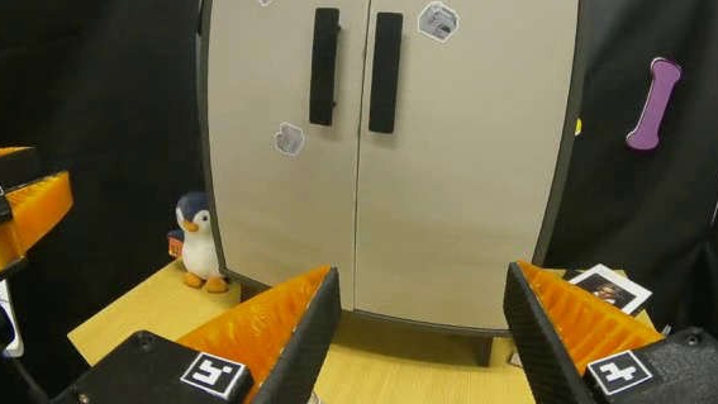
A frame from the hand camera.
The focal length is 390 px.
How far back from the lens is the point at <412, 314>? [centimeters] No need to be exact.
About 55 centimeters.
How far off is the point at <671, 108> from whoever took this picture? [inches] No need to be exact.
It's roughly 28 inches from the lens.
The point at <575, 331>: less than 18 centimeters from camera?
yes
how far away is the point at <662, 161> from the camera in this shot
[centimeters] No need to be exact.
Somewhere near 78 centimeters.
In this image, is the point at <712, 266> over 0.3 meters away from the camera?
yes
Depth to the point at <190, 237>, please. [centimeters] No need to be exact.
Depth: 77 centimeters.
